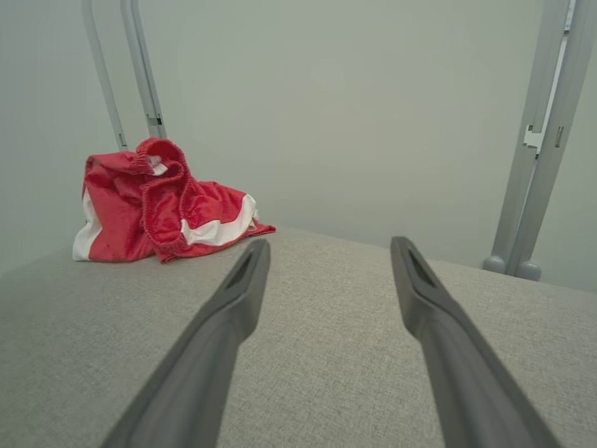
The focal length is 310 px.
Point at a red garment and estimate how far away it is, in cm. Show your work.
Pixel: (158, 212)
Edges: (173, 258), (176, 146)
Size in pixels = √((176 - 173)² + (258 - 146)²) = 112 px
Actual size ≈ 14.7 cm
Depth = focal length × actual size / size in pixels = 310 × 14.7 / 112 = 40.7 cm
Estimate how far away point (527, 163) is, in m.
0.545
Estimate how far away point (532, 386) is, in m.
0.215
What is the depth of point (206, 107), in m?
0.852
